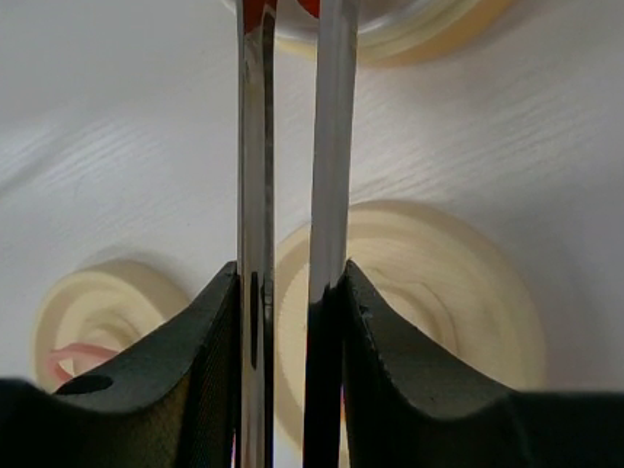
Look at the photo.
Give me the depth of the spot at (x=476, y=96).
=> Approximately 20.0 centimeters.
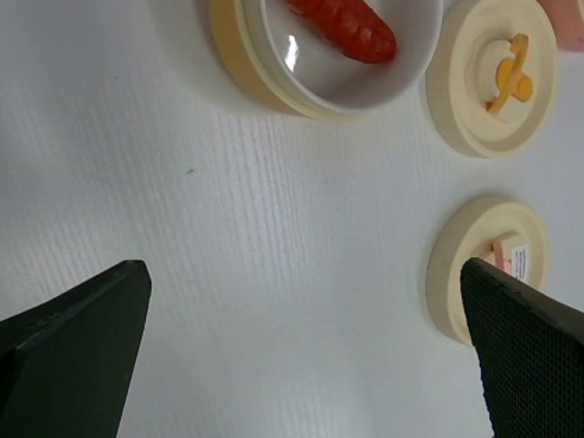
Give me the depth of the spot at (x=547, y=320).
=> Approximately 9.8 centimeters.
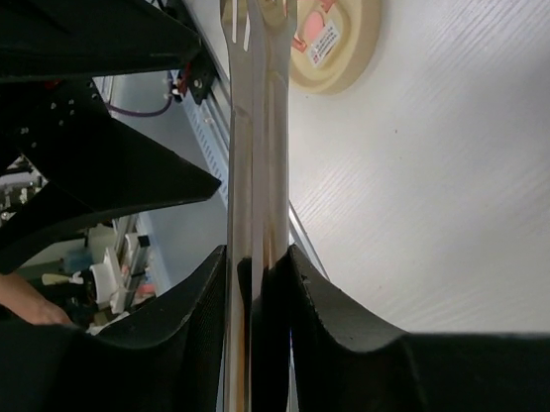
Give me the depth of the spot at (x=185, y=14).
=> Approximately 57.8 centimeters.
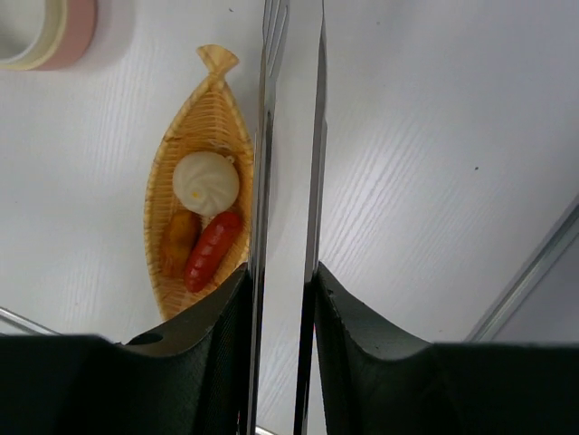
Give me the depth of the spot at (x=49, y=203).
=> Approximately 38.2 centimeters.
